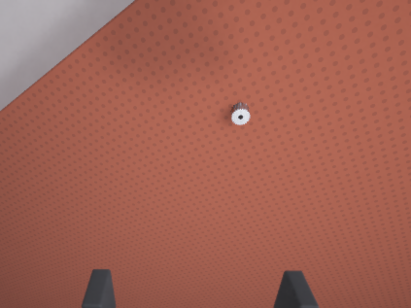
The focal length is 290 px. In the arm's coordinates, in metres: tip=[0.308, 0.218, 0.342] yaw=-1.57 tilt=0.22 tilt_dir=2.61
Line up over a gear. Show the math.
Gear: at (240, 114)
Spot straight below the gripper: (210, 53)
Gap right in the image ≈ 0.048 m
Gap up in the image ≈ -0.069 m
Image right, in the arm's axes = (cos(yaw), sin(yaw)) = (cos(-1.57), sin(-1.57)) = (0.001, -1.000)
Image up, in the arm's axes = (-sin(yaw), cos(yaw)) = (1.000, 0.001)
Move = gap right × image right + gap up × image up = 0.048 × (0.001, -1.000) + (-0.069) × (1.000, 0.001) = (-0.069, -0.048) m
New position = tip + move = (0.308, 0.218) + (-0.069, -0.048) = (0.239, 0.170) m
Length of the move = √((-0.069)² + (-0.048)²) = 0.084 m
Lined up before the move (within 0.02 m)? 0.084 ≥ 0.02, so no
